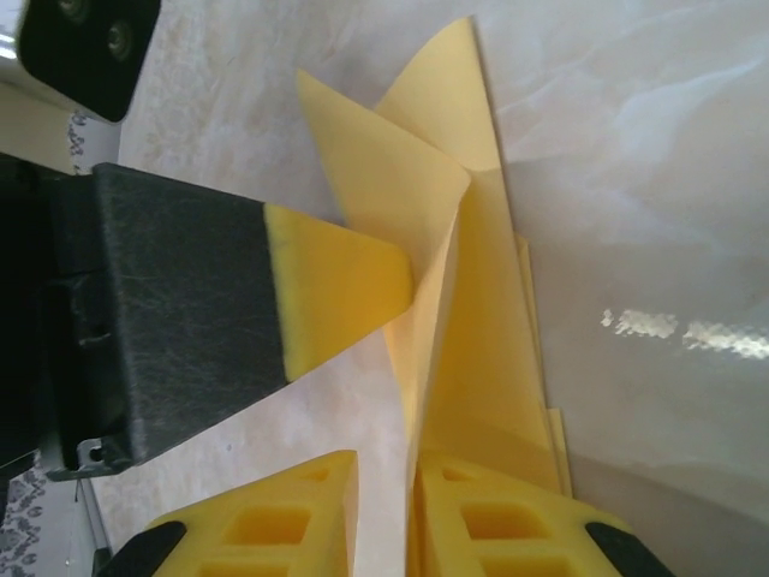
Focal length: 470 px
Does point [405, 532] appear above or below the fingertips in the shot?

below

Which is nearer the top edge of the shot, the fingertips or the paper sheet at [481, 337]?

the paper sheet at [481, 337]

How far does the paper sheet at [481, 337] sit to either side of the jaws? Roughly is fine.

right: 2 cm

